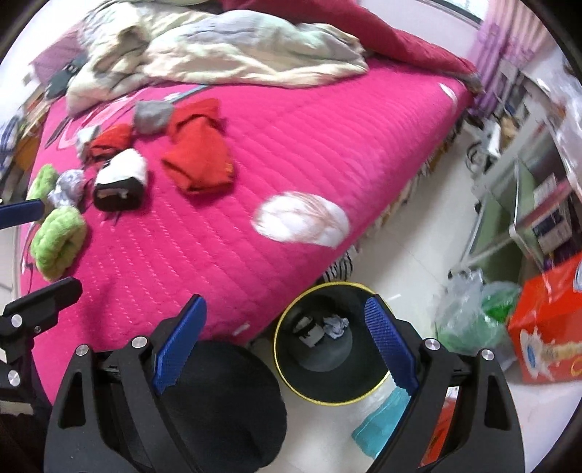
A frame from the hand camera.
- larger camera distance point (352, 226) or point (307, 430): point (307, 430)
- the small dark container depth estimate: 56.9 cm
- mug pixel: mug not visible
- depth at point (160, 179): 21.6 cm
- black bin (x, y): (327, 398)
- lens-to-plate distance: not in frame
